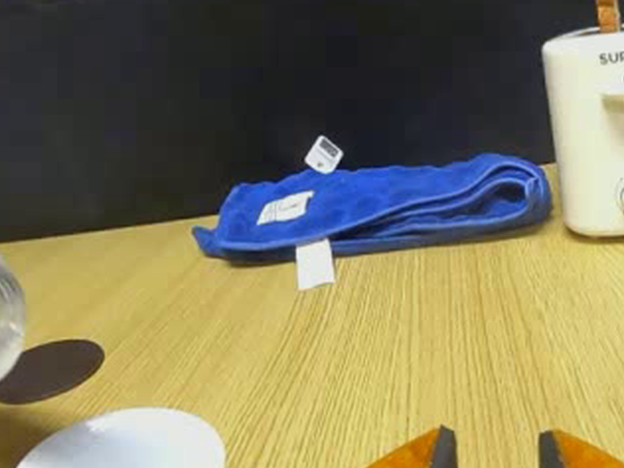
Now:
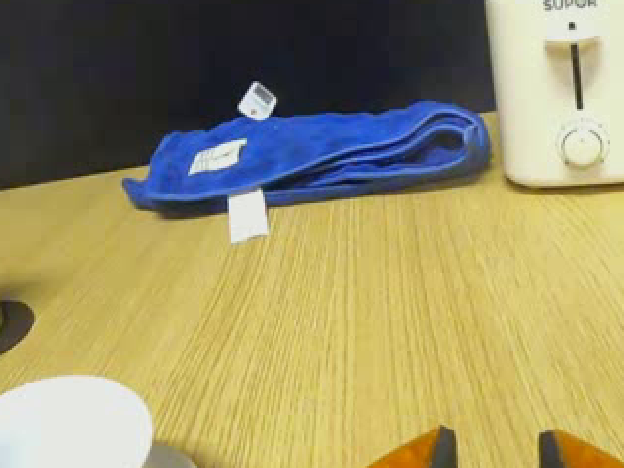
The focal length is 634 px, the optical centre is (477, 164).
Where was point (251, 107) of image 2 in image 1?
[318, 160]
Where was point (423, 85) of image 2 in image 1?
[485, 139]
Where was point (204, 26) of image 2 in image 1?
[271, 81]
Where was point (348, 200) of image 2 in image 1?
[413, 250]
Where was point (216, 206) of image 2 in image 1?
[284, 255]
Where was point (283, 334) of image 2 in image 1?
[349, 376]
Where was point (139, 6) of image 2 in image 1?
[207, 60]
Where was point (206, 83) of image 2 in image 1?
[273, 137]
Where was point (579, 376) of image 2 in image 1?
out of view
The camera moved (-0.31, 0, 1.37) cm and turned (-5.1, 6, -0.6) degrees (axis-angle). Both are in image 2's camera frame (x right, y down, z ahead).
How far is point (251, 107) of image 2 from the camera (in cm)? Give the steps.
Same point in image 1: (318, 160)
Lens distortion: too large to triangulate
Estimated depth ≈ 66.2 cm
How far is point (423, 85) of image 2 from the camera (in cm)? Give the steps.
Same point in image 1: (485, 139)
Lens distortion: too large to triangulate
Estimated depth ≈ 67.5 cm
